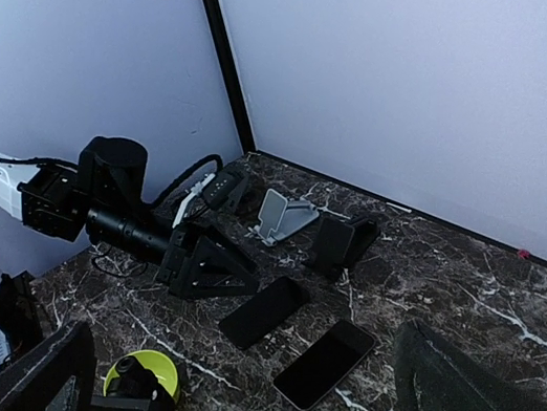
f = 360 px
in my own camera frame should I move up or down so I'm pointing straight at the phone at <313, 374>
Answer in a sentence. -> Move down in the image.
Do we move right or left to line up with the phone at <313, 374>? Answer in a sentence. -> The answer is right.
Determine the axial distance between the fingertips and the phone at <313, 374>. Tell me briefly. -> 0.20 m from the fingertips.
